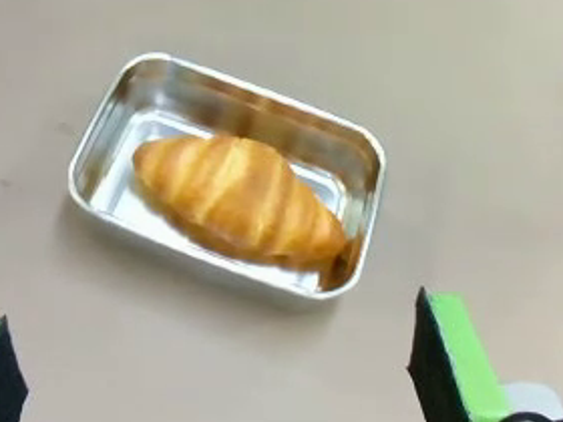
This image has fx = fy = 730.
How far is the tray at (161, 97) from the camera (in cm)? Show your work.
Actual span ≈ 12.5 cm
Edge pixels: (197, 269), (264, 88)
Apparent span = √((264 - 197)² + (269 - 88)²) = 193 px
Distance = focal length · actual span / apparent span = 730 · 12.5 / 193 = 47.3 cm
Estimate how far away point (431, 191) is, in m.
0.522
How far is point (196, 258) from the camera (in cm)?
44.0
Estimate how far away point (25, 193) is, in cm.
47.4
